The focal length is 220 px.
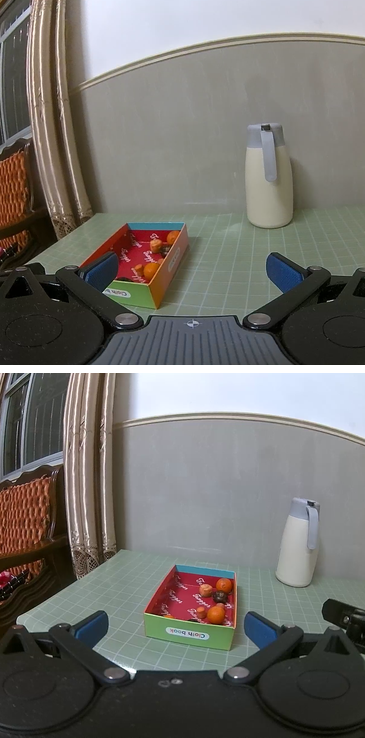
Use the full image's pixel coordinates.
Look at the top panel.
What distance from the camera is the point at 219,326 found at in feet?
0.171

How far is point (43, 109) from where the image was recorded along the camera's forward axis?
2.407 feet

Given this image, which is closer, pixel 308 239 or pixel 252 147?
pixel 308 239

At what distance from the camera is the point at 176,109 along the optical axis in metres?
0.714

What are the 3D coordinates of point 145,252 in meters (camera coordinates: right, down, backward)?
(-0.091, 0.169, -0.528)

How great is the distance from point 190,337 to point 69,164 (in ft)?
2.925

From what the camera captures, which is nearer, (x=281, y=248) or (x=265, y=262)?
(x=265, y=262)

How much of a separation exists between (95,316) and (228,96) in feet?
2.247

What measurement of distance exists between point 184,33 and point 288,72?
14.38 inches

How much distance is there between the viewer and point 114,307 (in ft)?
0.201

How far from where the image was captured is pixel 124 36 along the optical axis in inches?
28.46

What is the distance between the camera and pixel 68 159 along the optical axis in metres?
0.805

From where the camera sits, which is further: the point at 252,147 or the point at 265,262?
the point at 252,147

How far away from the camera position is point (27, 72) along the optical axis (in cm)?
75.7

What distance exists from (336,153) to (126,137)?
71.3 centimetres

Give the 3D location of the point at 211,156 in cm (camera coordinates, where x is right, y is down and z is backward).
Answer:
(9.0, -8.3, -71.2)

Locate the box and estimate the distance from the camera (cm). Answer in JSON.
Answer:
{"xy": [145, 293], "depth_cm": 32.6}

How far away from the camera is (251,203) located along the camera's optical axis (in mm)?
566
